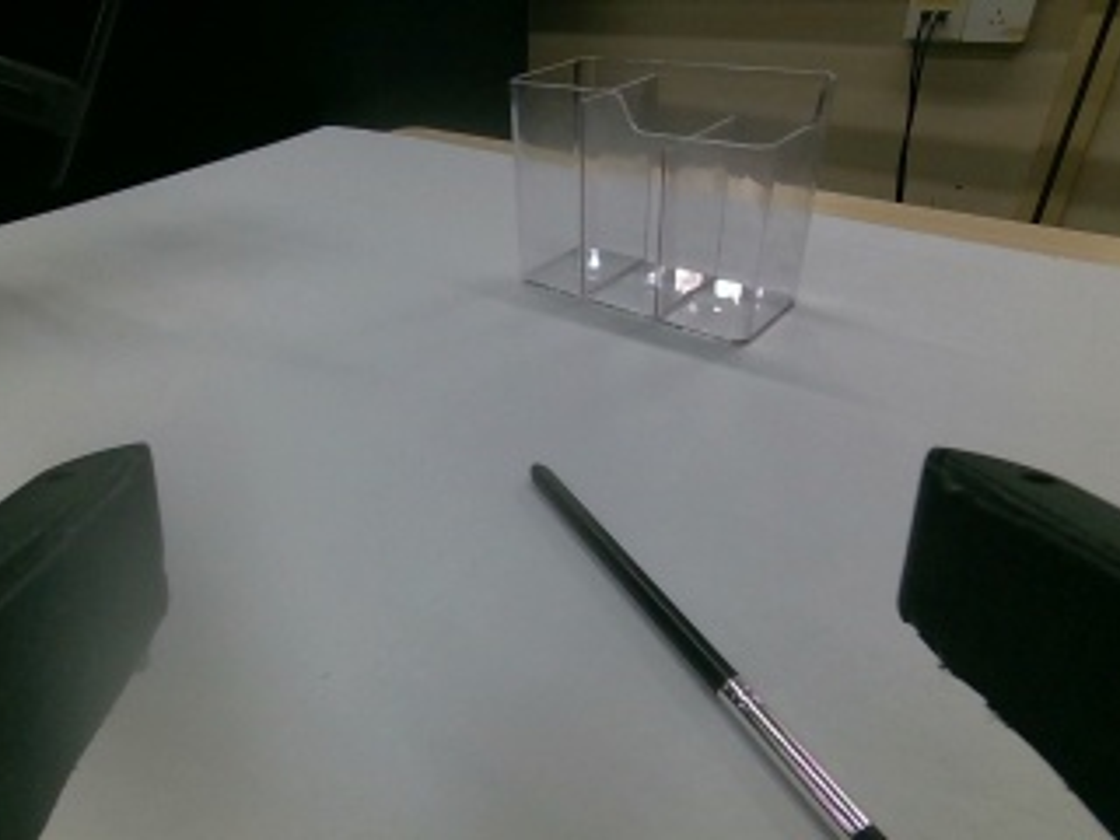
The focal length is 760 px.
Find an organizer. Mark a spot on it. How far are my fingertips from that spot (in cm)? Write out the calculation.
Where the fingertips would meet: pixel (521, 462), depth ≈ 11.2 cm
Organizer: pixel (673, 194), depth ≈ 31.2 cm
Ahead = object depth − fingertip depth = 31.2 − 11.2 = 20.0 cm
Right of the fingertips ≈ 7.8 cm
Down from the fingertips ≈ -9.9 cm
Distance = √(ahead² + right² + down²) = √(20.0² + 7.8² + (-9.9)²) = 23.6 cm
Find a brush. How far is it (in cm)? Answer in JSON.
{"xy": [666, 614], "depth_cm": 20.4}
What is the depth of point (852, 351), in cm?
31.6
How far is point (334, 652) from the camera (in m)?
0.210
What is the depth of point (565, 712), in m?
0.189
